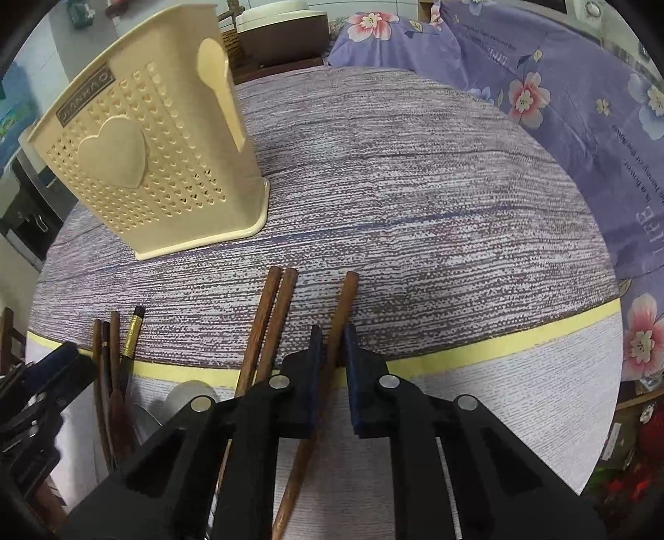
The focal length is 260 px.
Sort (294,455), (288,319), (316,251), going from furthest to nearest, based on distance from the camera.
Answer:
(316,251) → (288,319) → (294,455)

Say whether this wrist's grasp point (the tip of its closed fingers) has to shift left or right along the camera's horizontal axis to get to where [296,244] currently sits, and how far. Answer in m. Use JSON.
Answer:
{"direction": "left", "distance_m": 0.024}

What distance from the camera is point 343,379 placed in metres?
0.12

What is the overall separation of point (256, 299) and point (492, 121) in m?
0.31

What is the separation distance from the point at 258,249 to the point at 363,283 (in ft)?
0.24

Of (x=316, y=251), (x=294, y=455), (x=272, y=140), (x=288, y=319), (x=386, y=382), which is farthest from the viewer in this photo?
(x=272, y=140)

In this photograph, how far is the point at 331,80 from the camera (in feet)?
1.07

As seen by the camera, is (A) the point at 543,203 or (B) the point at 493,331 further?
(A) the point at 543,203

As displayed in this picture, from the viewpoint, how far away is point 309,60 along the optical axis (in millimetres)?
490

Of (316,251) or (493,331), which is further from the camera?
(316,251)

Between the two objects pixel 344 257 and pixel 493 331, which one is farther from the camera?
pixel 344 257

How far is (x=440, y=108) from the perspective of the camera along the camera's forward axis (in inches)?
9.54

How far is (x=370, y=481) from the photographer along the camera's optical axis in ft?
0.28

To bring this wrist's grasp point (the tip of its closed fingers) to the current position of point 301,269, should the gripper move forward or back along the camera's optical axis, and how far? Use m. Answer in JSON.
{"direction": "forward", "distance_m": 0.024}

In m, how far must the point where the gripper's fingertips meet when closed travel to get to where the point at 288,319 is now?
0.03

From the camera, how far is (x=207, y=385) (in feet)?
0.40

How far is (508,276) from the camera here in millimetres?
127

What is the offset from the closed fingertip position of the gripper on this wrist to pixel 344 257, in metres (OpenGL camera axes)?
(0.006, 0.043, -0.024)

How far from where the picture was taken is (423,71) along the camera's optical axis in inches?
18.94

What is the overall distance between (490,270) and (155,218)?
223 mm

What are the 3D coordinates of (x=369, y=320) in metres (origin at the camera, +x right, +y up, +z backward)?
(0.019, -0.027, -0.131)

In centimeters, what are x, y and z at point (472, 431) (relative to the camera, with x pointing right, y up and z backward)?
(4.0, -4.6, -5.3)

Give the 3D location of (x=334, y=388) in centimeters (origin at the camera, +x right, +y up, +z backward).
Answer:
(0.1, -5.9, -11.5)

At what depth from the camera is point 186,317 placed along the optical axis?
0.14 m

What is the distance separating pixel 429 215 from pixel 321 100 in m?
0.23

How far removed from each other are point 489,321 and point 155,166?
203 mm

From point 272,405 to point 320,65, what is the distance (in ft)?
2.32
